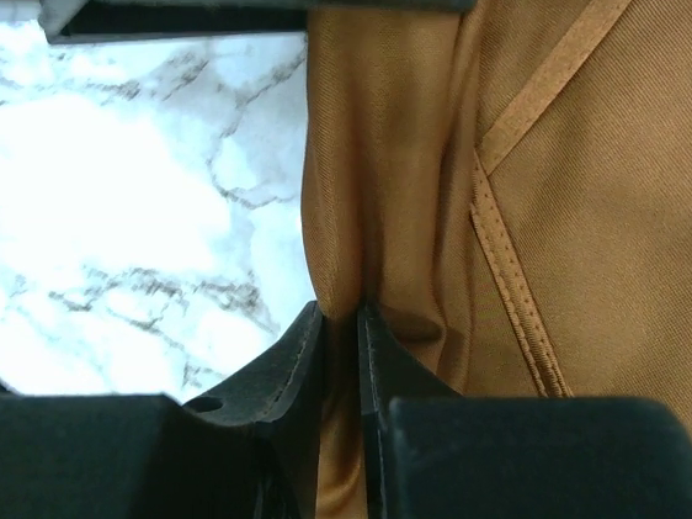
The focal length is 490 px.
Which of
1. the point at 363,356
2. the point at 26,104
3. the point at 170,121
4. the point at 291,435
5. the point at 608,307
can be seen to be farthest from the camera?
the point at 26,104

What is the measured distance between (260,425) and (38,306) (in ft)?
0.77

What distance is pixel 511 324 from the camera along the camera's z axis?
0.14m

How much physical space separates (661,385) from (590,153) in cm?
6.2

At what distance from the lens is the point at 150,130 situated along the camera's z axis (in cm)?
19.0

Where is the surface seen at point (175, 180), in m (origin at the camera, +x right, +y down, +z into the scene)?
(-0.066, -0.030, 0.188)

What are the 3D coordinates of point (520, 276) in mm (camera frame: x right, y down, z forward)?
(49, 5, 133)

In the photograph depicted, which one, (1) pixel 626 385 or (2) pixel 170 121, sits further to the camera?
(2) pixel 170 121

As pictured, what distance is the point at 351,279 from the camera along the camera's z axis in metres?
0.14

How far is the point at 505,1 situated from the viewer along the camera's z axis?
12.1 centimetres

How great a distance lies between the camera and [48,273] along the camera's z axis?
0.773ft

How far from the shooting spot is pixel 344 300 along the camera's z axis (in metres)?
0.14

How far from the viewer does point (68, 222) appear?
0.732 ft

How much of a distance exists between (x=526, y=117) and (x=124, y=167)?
15.7 cm

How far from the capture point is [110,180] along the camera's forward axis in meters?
0.21

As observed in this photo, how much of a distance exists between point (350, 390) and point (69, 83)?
0.585ft

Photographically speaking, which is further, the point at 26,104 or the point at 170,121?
the point at 26,104

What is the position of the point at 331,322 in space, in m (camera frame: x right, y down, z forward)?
(-0.004, 0.018, 0.136)

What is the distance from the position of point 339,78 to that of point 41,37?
0.17 meters

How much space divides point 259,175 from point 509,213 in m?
0.09

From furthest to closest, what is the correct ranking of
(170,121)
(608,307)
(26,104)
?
(26,104) → (170,121) → (608,307)

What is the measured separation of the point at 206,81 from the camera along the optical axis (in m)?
0.17
